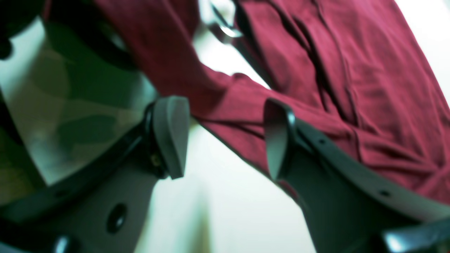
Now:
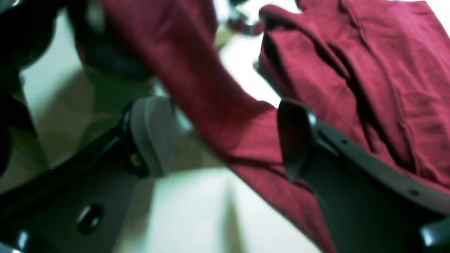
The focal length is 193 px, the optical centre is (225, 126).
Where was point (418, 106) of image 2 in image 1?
[362, 75]
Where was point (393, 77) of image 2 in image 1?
[344, 50]
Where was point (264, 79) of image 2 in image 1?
[236, 48]
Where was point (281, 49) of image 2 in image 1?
[252, 20]
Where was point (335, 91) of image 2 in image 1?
[298, 60]
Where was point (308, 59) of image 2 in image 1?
[276, 31]
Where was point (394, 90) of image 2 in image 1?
[344, 61]
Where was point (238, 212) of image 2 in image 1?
[216, 168]
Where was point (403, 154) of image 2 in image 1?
[349, 113]
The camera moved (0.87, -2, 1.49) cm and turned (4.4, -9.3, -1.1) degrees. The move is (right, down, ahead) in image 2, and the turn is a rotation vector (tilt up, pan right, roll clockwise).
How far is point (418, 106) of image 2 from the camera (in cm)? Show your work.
Match in image 1: (362, 75)
Lens distortion: small
With the camera's turn undone = (362, 75) rotated by (-4.4, 9.3, 1.1) degrees = (413, 88)
Parallax in y = 88 - 106 = -18 px
Pixels from centre = 88 - 126 = -38 px
Depth = (focal length * move down - pixels from centre * move ahead) / parallax = (193 * (-2) - (-38) * 1.49) / (-18) = (-386 - (-56.62)) / (-18) = -329.38 / (-18) = 18.3 cm
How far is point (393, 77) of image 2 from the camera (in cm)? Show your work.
Match in image 1: (344, 50)
Lens distortion: small
With the camera's turn undone = (344, 50) rotated by (-4.4, 9.3, 1.1) degrees = (390, 61)
Parallax in y = 61 - 77 = -16 px
Pixels from centre = 61 - 126 = -65 px
Depth = (focal length * move down - pixels from centre * move ahead) / parallax = (193 * (-2) - (-65) * 1.49) / (-16) = (-386 - (-96.85)) / (-16) = -289.15 / (-16) = 18.1 cm
